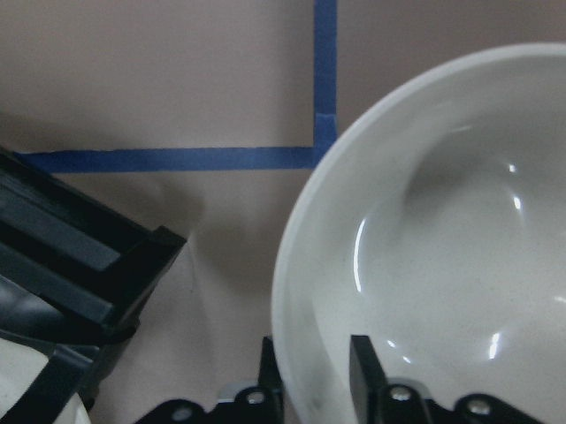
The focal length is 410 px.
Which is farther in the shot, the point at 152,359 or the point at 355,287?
the point at 152,359

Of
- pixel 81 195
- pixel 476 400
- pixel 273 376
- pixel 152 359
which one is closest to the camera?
pixel 476 400

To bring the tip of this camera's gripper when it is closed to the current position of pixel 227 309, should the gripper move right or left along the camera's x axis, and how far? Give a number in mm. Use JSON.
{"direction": "left", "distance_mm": 39}

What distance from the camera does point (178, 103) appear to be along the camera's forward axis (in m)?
0.177

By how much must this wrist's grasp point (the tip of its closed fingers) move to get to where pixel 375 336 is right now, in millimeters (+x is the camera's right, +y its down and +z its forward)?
(26, -5, 14)

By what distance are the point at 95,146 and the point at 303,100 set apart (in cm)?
9.2

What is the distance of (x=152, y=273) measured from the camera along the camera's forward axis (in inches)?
5.85

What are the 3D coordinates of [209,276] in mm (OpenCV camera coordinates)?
(-35, 29, 189)

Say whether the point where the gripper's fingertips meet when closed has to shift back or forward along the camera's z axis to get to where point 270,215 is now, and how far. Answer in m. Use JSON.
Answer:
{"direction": "forward", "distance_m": 0.026}

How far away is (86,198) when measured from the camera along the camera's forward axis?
16.5 centimetres

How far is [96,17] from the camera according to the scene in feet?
0.561

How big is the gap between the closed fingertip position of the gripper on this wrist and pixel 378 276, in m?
0.043

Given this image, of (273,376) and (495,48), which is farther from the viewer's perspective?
(495,48)

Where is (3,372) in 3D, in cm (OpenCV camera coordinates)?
(-11.6, 6.5, 16.7)

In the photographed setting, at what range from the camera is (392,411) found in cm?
10.6

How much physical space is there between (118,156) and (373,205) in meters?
0.112

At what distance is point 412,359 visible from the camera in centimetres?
17.7

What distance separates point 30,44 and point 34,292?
0.110m

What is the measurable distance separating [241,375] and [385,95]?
146mm

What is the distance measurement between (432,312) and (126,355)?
0.142 m

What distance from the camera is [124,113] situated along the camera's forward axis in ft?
0.580

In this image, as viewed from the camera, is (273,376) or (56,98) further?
(56,98)

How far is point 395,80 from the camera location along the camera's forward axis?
0.584 ft

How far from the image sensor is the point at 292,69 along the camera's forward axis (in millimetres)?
176

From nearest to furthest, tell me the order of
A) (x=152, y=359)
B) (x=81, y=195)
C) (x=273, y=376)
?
(x=273, y=376) < (x=81, y=195) < (x=152, y=359)

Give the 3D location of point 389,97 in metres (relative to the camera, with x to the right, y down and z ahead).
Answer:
(0.034, -0.038, 0.133)

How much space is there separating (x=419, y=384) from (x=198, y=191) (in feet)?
0.383
